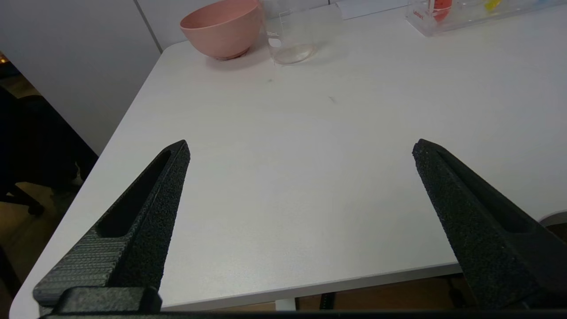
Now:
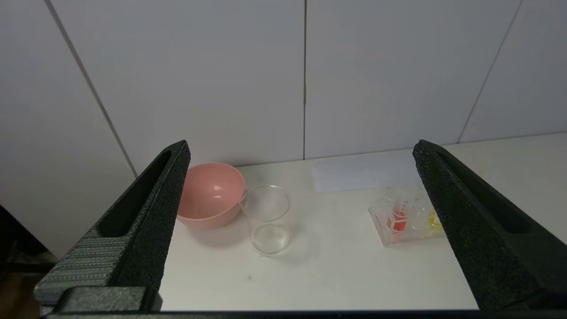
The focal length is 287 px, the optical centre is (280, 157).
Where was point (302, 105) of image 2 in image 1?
out of view
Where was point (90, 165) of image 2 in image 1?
[112, 32]
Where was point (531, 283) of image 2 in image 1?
on the gripper
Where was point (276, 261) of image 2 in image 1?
[298, 67]
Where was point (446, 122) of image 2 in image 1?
out of view
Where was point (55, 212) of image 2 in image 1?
[93, 103]
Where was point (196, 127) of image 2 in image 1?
out of view
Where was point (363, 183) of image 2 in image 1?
[397, 2]
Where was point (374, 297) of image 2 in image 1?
[414, 72]
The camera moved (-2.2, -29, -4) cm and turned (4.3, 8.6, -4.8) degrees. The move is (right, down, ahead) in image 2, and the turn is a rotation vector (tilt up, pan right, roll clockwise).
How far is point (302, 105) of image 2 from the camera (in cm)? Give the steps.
In image 1: out of view, so can't triangulate
Depth by eye ≈ 60.3 cm
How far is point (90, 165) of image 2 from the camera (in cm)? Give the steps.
In image 1: (112, 32)
Lens distortion: small
Without the rotation = (112, 32) rotated by (-4.3, -8.6, 4.8) degrees = (67, 29)
Disparity in y = 29 − 165 = -136 px
Pixels from centre = 29 − 157 = -128 px
Depth = (focal length × move down − pixels from centre × move ahead) ÷ disparity = (287 × (-29) − (-128) × (-4)) ÷ (-136) = (-8323 − 512) ÷ (-136) = -8835 ÷ (-136) = 65.0 cm
